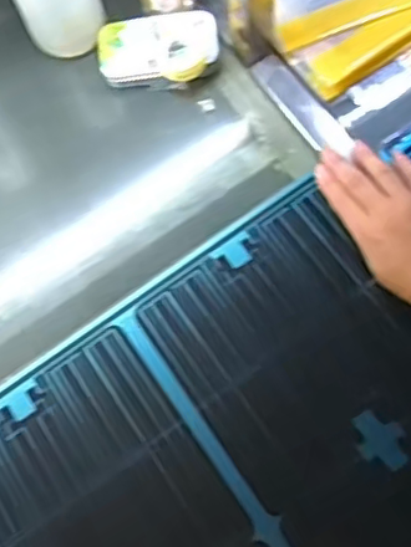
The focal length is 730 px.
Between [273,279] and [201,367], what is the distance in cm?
9.7

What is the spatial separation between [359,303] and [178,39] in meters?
0.290

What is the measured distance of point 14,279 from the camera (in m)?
0.641

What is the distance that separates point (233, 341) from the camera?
60.7cm

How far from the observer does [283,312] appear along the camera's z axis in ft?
2.025

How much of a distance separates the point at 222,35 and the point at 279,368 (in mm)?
322

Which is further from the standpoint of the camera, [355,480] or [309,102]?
[309,102]

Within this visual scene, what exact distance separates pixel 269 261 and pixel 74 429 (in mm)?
212

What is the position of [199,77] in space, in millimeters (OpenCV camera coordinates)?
(-5, -187, 679)

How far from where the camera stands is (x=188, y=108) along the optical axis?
0.672 metres

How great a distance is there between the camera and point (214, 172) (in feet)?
2.149

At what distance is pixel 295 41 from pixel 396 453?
37.7 centimetres

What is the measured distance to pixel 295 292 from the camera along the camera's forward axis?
62.1 centimetres

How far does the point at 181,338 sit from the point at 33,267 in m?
0.150

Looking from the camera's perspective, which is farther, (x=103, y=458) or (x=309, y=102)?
(x=309, y=102)

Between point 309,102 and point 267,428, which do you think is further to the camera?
point 309,102

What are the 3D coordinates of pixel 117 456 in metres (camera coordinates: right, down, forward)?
(-0.069, 0.143, 0.584)

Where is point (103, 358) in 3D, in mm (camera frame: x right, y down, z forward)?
(-84, 70, 605)

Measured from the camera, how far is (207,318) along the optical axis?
0.612m

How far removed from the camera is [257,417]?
588 millimetres

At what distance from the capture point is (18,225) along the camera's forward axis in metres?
0.665
